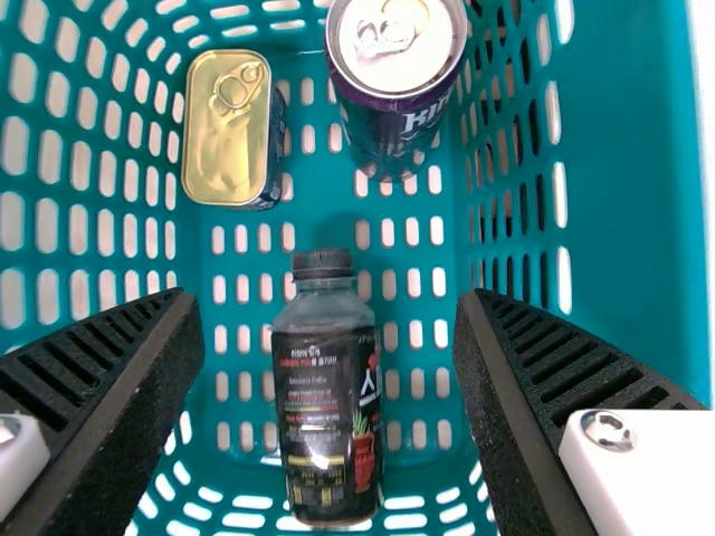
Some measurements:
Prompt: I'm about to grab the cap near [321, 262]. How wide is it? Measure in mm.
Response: 17

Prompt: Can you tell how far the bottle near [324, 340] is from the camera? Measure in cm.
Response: 25.0

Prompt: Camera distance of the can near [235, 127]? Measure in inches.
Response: 11.1

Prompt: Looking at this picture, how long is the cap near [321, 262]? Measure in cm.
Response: 3.8

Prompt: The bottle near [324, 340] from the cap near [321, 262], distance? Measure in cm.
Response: 4.7

